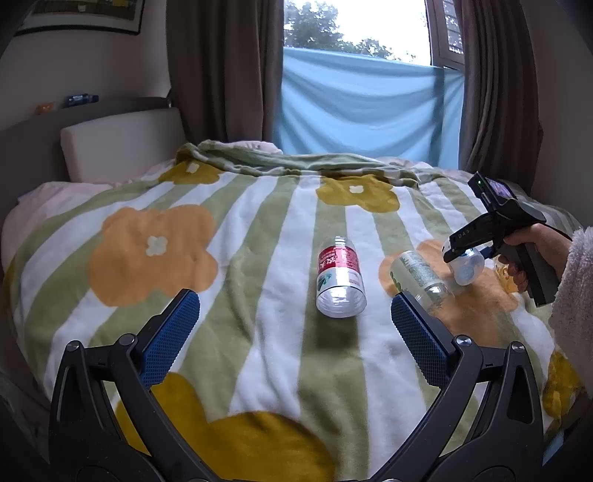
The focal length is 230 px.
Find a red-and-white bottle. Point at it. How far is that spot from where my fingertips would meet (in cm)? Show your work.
Where the fingertips would meet: pixel (297, 286), depth ≈ 13.1 cm
Red-and-white bottle: pixel (340, 288), depth ≈ 26.1 cm
Forward = object depth − fingertip depth = 26.1 − 13.1 = 13.0 cm
Right of the fingertips ≈ 5.2 cm
Down from the fingertips ≈ 3.8 cm
Straight-line distance = √(forward² + right² + down²) = √(13.0² + 5.2² + 3.8²) = 14.5 cm
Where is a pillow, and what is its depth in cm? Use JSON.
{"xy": [114, 148], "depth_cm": 56.8}
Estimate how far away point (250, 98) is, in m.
0.89
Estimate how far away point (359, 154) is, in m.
1.16
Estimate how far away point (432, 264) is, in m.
0.38
